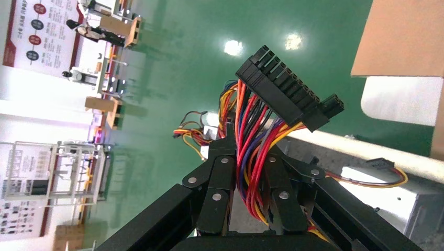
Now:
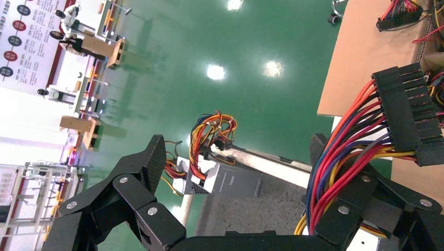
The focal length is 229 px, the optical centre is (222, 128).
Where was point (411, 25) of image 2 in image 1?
out of view
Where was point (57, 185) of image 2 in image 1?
[86, 162]
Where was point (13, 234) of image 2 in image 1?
[53, 204]
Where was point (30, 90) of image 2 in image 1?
[55, 73]
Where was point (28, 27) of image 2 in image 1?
[48, 10]
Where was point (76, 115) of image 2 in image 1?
[99, 95]
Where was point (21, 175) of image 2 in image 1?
[55, 153]
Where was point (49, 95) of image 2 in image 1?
[73, 77]
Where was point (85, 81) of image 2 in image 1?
[105, 62]
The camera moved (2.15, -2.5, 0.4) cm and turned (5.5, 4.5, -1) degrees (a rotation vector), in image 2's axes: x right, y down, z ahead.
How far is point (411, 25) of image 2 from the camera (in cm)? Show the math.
In image 1: out of view, so can't triangulate
Depth by eye ≈ 33.5 cm
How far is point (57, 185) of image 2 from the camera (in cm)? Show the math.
In image 1: (86, 162)
Lens distortion: small
With the camera's turn undone = (86, 162) rotated by (-5.5, -4.5, 1) degrees = (57, 185)
Parallax in x = 57 - 57 = 0 px, too small to triangulate
Depth by eye ≈ 605.4 cm
